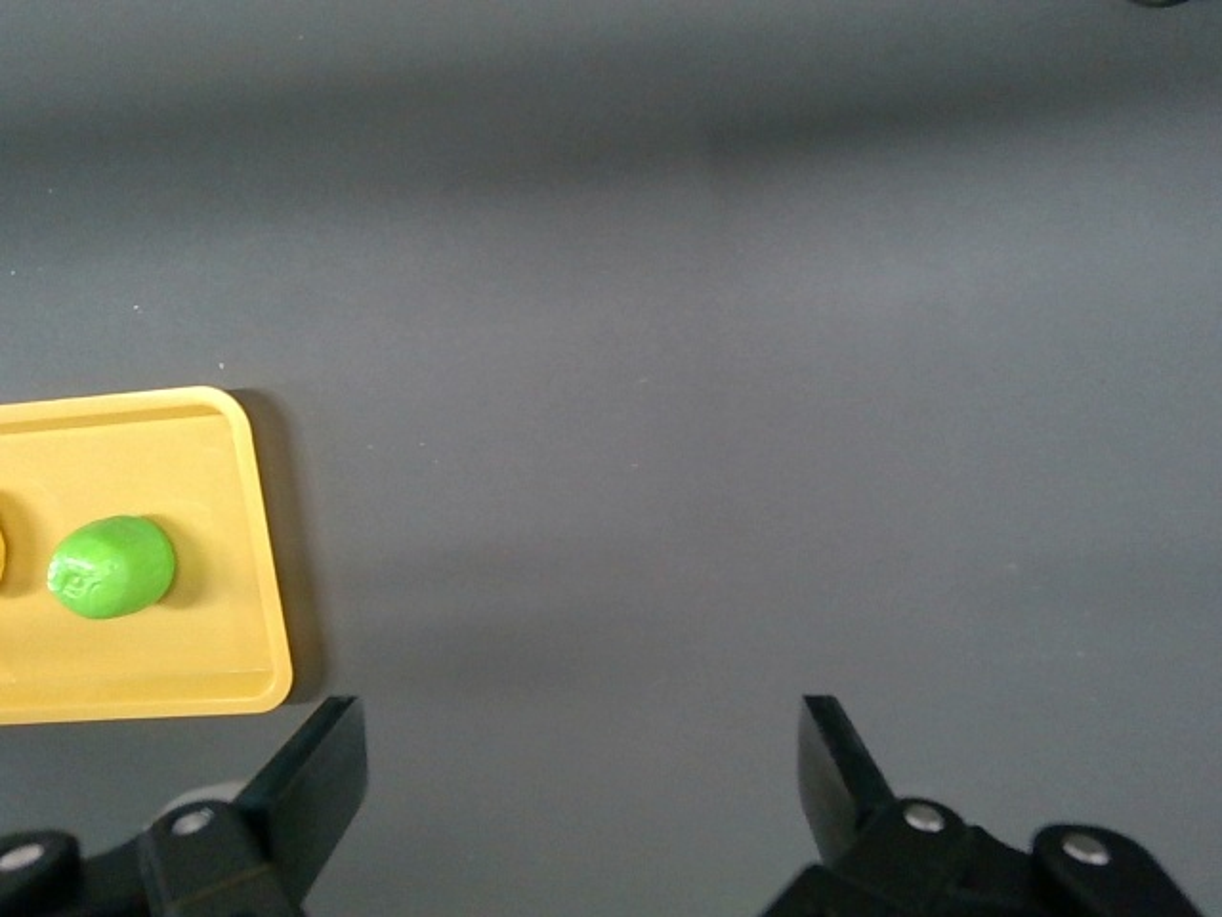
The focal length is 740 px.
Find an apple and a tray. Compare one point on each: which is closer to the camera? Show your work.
Apple: at (113, 568), depth ≈ 54.3 cm
Tray: at (230, 554), depth ≈ 60.1 cm
Compare the depths: 54.3 < 60.1
Closer: apple
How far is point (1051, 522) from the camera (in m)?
0.539
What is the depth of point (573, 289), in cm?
54.4
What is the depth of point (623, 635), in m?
0.582
